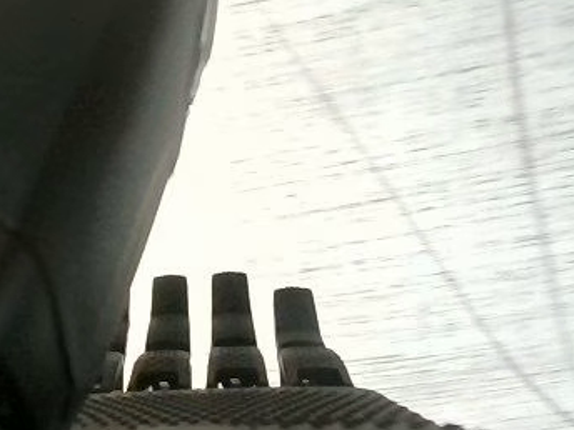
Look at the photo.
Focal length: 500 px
[request] From where this photo was taken, how far away is the surface at column 568, row 397? No need to be exact. Reply in plain English.
[reply] About 0.69 metres.
[request] How far is the surface at column 402, row 94 from where the picture was taken? No need to be exact. Reply in plain English.
[reply] 0.60 metres from the camera.
[request] In the actual world, the surface at column 234, row 174 is how far from the surface at column 402, row 94? No need to be exact. Reply in plain English.
[reply] Around 0.19 metres, point to point.
[request] Please tell me the depth of the surface at column 234, row 174 as seen from the camera. No need to be exact. Reply in plain English.
[reply] That's 0.60 metres.
